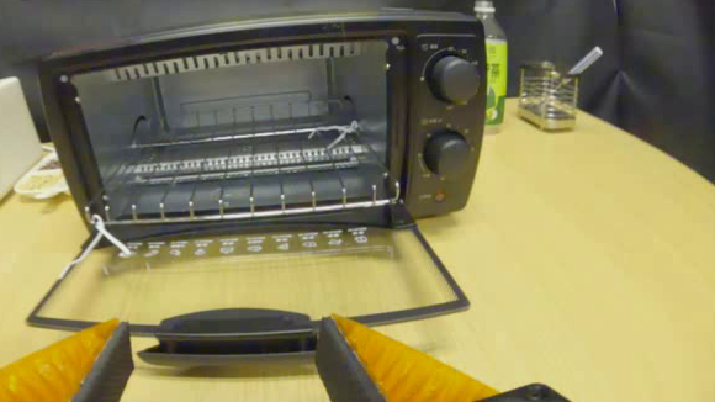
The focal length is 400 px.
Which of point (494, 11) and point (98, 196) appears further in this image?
point (494, 11)

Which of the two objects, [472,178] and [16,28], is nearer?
[472,178]

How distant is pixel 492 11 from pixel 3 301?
0.68 meters

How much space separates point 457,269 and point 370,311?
0.08 meters

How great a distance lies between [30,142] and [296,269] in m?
0.48

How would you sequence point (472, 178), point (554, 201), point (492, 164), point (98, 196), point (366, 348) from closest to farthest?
1. point (366, 348)
2. point (98, 196)
3. point (472, 178)
4. point (554, 201)
5. point (492, 164)

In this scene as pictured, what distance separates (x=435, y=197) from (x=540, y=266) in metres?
0.11

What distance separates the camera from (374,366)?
0.380ft

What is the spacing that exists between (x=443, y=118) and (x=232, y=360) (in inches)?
8.73

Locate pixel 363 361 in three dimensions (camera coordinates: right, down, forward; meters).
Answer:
(0.005, 0.057, 0.119)

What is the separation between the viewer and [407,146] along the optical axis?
0.29m

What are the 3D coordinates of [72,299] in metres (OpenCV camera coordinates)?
(-0.210, 0.092, 0.244)

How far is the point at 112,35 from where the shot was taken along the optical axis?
1.917 ft

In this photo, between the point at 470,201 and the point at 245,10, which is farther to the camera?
the point at 245,10

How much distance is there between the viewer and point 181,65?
8.73 inches

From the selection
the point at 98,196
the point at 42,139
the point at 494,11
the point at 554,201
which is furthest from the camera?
the point at 494,11

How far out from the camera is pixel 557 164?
460 mm

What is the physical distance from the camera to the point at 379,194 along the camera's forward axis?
0.33 meters

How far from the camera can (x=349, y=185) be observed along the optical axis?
0.34m

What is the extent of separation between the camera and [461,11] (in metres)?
0.75

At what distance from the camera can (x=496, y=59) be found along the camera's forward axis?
504 mm

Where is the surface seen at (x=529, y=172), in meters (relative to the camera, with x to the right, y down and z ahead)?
(0.204, -0.034, 0.442)

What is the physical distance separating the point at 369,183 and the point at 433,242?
3.03 inches
